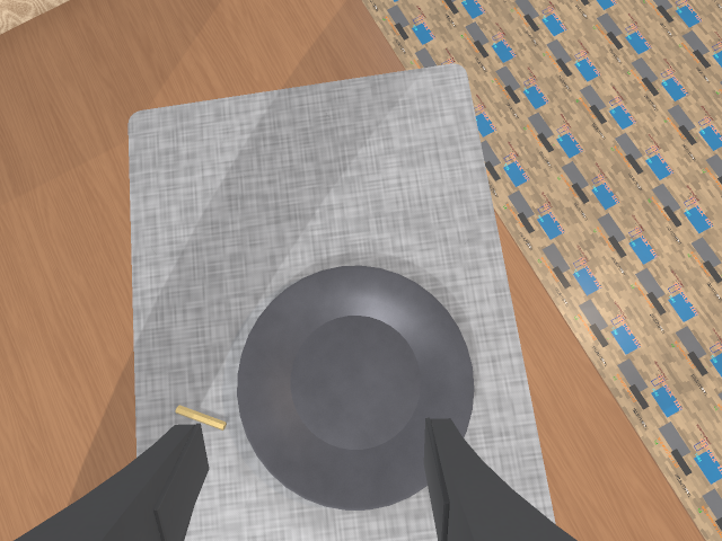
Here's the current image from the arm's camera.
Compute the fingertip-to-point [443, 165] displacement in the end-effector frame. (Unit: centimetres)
Right 9.5 centimeters, up 0.8 centimeters, forward 36.9 centimeters.
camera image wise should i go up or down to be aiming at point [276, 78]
Up.
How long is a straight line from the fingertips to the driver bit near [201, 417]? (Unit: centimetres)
Around 34.7 centimeters.
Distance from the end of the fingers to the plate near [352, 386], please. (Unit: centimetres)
Around 31.2 centimeters.
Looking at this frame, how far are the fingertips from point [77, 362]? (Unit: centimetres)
Around 42.3 centimeters.
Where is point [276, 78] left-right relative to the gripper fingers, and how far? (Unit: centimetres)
Left 7.6 centimeters.
